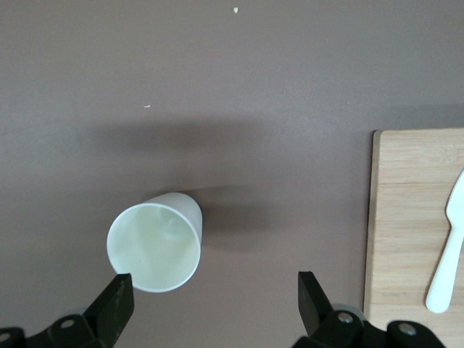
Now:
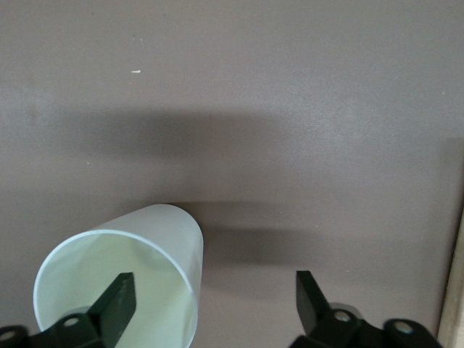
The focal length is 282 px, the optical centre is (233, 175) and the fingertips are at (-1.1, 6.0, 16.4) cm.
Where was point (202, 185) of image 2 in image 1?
[199, 177]
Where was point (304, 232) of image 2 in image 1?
[273, 204]
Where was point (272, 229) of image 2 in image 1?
[250, 204]
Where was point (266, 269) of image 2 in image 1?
[247, 231]
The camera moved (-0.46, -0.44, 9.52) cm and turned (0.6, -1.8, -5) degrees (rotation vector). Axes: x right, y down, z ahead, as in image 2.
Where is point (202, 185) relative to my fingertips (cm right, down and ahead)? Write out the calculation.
Same point in image 1: (199, 177)
Lens distortion: small
With the camera's turn undone = (199, 177) rotated by (-0.6, 1.8, 5) degrees = (208, 177)
Parallax in y = 177 - 185 = -8 px, too small to triangulate
Depth ≈ 19.8 cm
Right of the camera = (x - centre x) · depth / focal length = (202 - 233) · 19.8 / 282 = -2.2 cm
Down from the camera = (y - centre y) · depth / focal length = (185 - 175) · 19.8 / 282 = 0.7 cm
From the fingertips = (right, down, depth) - fingertips = (-2.2, 0.7, 19.8) - (-1.1, 6.0, 16.4) = (-1.1, -5.3, 3.4) cm
Between the fingers? no
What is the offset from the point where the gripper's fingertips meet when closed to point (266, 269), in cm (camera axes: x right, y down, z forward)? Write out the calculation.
Same point in image 1: (247, 231)
Lens distortion: small
With the camera's turn undone = (247, 231) rotated by (-0.6, 1.8, 5) degrees = (251, 236)
Parallax in y = 236 - 269 = -33 px
Pixels from centre = 236 - 175 = 61 px
Depth = (focal length · move down - pixels from centre · move ahead) / parallax = (282 · (-0.44) - 61 · 9.52) / (-33) = (-124.08 - 580.72) / (-33) = -704.8 / (-33) = 21.4 cm
Right of the camera = (x - centre x) · depth / focal length = (266 - 233) · 21.4 / 282 = 2.5 cm
Down from the camera = (y - centre y) · depth / focal length = (269 - 175) · 21.4 / 282 = 7.1 cm
From the fingertips = (right, down, depth) - fingertips = (2.5, 7.1, 21.4) - (-1.1, 6.0, 16.4) = (3.6, 1.1, 5.0) cm
Between the fingers? no
